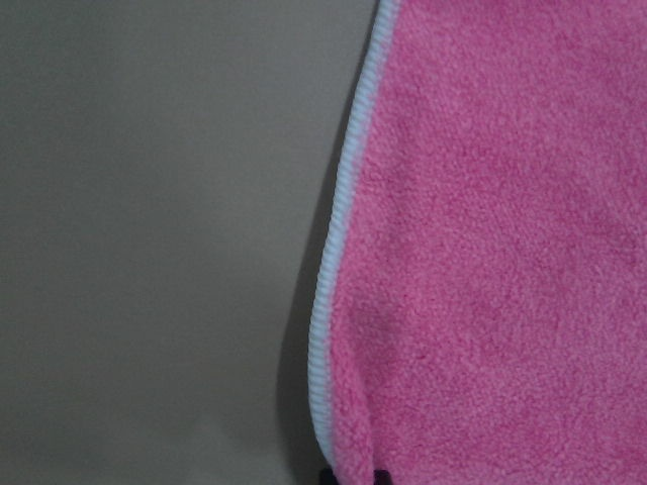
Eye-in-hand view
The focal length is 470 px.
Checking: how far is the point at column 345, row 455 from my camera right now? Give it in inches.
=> 5.6
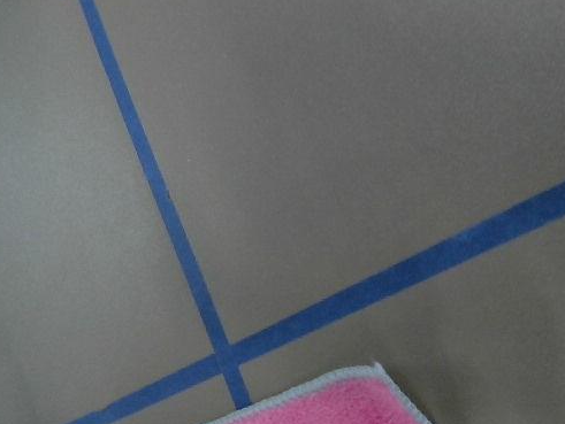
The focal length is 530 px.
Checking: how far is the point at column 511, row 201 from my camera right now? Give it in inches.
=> 7.3
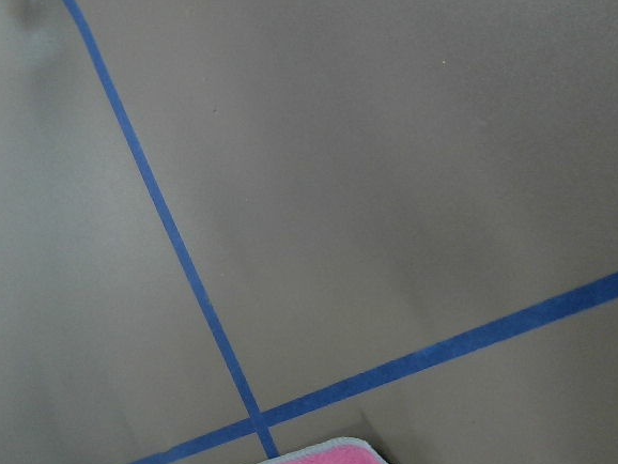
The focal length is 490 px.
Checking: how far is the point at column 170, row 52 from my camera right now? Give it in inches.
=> 13.3
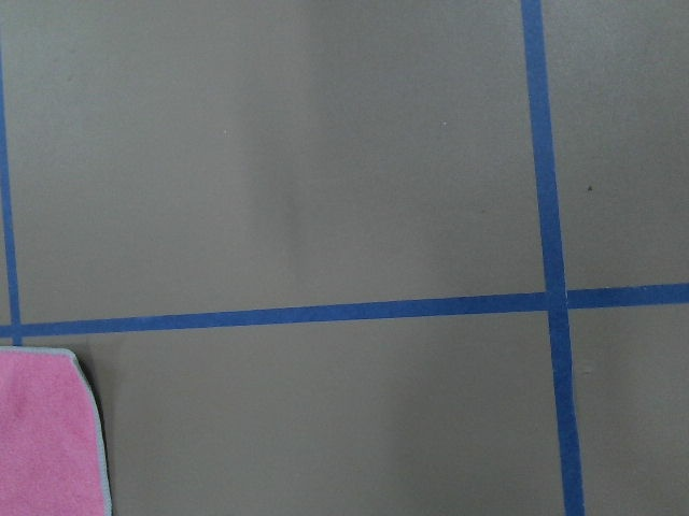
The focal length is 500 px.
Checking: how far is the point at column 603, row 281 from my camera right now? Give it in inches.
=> 10.2
